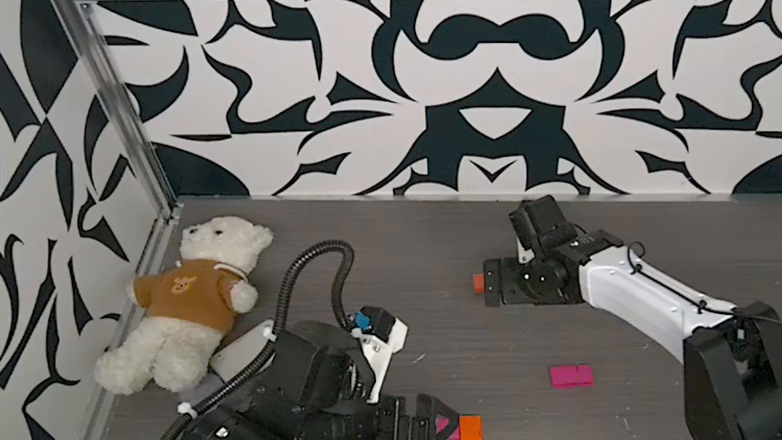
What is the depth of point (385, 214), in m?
1.261
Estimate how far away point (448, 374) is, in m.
1.008
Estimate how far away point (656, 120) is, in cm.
116.2
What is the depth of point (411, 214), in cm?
127.0
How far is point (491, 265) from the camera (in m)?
0.970
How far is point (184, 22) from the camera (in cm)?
100.2
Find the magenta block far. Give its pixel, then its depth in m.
(561, 375), 1.000 m
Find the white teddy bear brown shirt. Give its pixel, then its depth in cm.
(189, 306), 99.6 cm
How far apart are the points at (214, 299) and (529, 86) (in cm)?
58.1
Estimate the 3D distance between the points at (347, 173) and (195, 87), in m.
0.282
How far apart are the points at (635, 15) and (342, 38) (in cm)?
43.3
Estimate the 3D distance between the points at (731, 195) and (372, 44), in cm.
70.8
